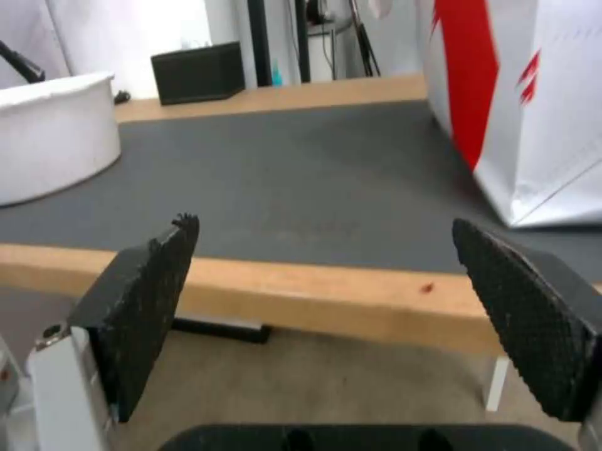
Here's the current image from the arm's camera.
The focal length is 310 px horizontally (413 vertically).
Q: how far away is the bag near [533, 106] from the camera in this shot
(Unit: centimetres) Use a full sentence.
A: Looking through the camera, the bag near [533, 106] is about 20.0 cm away.
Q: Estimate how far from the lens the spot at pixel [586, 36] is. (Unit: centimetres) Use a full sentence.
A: The spot at pixel [586, 36] has a depth from the camera of 18.1 cm.
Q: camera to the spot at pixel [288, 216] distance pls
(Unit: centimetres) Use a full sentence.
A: From the viewpoint of this photo, the spot at pixel [288, 216] is 29.9 cm away.
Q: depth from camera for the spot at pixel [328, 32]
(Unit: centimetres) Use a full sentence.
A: From the viewpoint of this photo, the spot at pixel [328, 32] is 179.5 cm away.
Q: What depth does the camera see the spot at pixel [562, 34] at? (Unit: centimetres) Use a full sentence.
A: The camera sees the spot at pixel [562, 34] at a depth of 18.4 cm.
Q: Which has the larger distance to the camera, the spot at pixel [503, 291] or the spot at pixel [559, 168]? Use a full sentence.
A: Comparing the spot at pixel [559, 168] and the spot at pixel [503, 291], the more distant object is the spot at pixel [559, 168].
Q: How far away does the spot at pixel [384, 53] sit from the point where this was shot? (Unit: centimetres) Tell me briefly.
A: The spot at pixel [384, 53] sits 276.4 cm from the camera.
